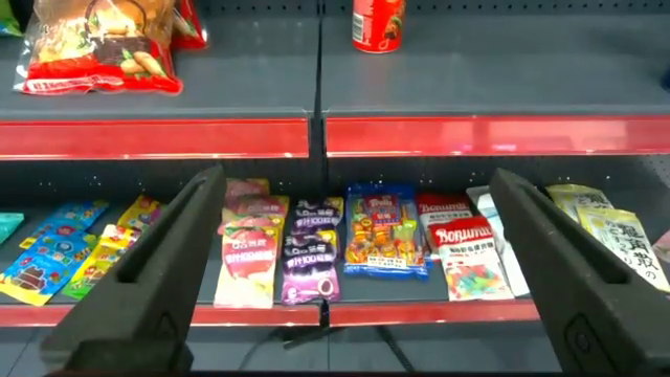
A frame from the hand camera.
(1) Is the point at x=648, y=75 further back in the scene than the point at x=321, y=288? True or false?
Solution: false
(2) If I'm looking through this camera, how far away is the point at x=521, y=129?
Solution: About 0.349 m from the camera.
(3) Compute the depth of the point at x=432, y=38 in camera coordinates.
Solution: About 0.487 m from the camera.
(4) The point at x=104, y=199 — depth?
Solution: 0.867 m, roughly.
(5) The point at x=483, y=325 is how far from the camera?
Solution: 1.001 m, roughly.
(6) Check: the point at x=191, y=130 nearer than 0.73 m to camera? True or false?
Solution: true
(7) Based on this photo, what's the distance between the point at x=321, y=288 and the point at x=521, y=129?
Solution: My estimate is 0.436 m.
